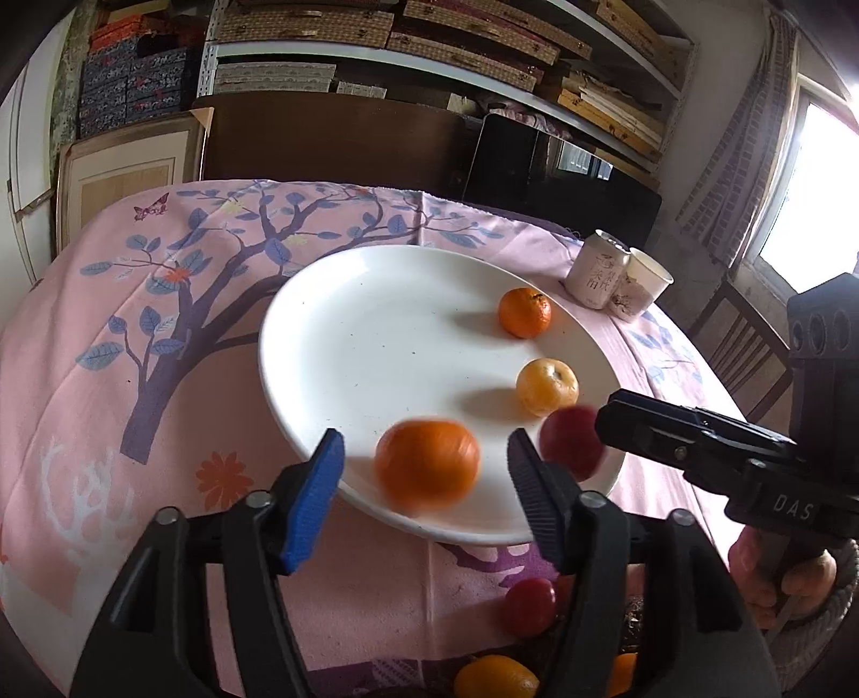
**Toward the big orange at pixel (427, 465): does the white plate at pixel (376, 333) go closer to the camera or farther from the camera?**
Closer

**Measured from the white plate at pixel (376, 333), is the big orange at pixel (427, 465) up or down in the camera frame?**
Down

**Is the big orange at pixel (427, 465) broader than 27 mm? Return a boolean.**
True

